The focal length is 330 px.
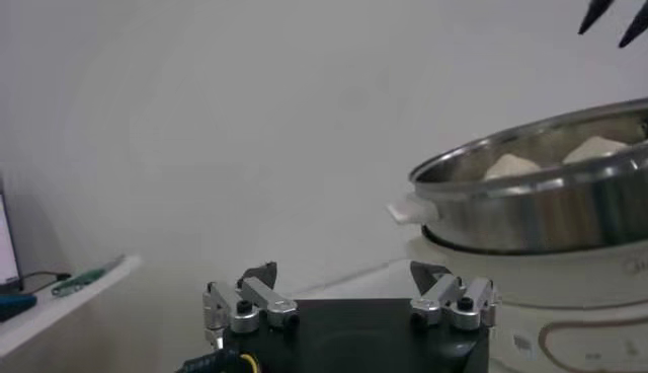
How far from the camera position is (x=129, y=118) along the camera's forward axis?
26.74 inches

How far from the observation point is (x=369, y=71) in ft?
2.173

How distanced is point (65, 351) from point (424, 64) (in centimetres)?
100.4

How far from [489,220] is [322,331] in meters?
0.214

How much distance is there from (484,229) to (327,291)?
441mm

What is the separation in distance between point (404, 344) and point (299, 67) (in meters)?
0.613

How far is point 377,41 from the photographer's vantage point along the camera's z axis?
2.144ft

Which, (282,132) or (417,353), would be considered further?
(282,132)

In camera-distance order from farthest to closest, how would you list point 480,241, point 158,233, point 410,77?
point 158,233 > point 410,77 > point 480,241

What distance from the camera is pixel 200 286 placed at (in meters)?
0.728

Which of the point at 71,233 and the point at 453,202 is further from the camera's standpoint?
the point at 71,233

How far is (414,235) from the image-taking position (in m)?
0.713

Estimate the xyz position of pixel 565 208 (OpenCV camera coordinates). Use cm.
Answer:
(18.9, 1.5, 26.1)

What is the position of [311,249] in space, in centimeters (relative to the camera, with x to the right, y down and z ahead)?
(-3.4, 12.9, 71.7)

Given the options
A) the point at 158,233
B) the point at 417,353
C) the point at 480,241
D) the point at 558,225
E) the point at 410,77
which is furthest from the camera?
the point at 158,233

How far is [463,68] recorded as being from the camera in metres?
0.661

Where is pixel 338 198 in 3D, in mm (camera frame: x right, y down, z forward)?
(24, 18, 701)

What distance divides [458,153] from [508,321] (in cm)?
24.6

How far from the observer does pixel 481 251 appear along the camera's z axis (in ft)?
1.041

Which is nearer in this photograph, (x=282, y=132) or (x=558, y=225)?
(x=558, y=225)

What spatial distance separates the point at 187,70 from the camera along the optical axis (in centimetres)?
66.5

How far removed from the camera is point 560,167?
258 mm

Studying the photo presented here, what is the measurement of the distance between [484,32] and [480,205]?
0.506 m
